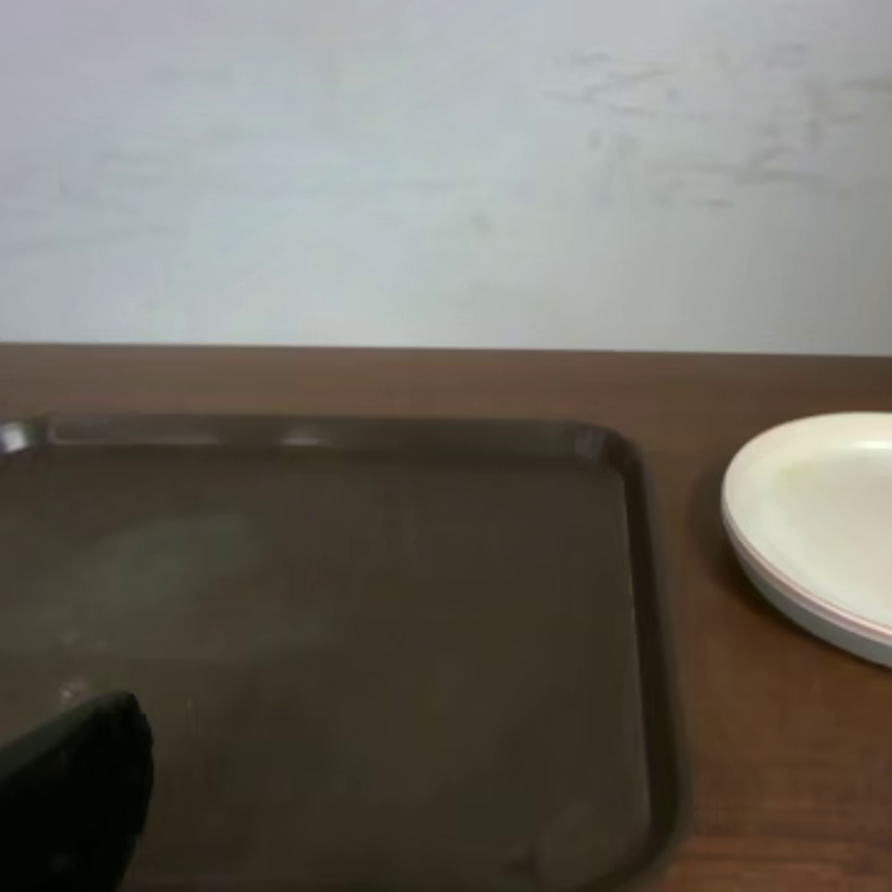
Operator: In the direction the gripper is pointing, how far off is the tray at (536,808)?
Robot: 126mm
Operator: For the tray at (536,808), what's the left/right correction for the gripper?
Robot: 2mm right
Operator: camera view, up or down, to get the fingers pointed at the tray at (536,808)
Robot: down
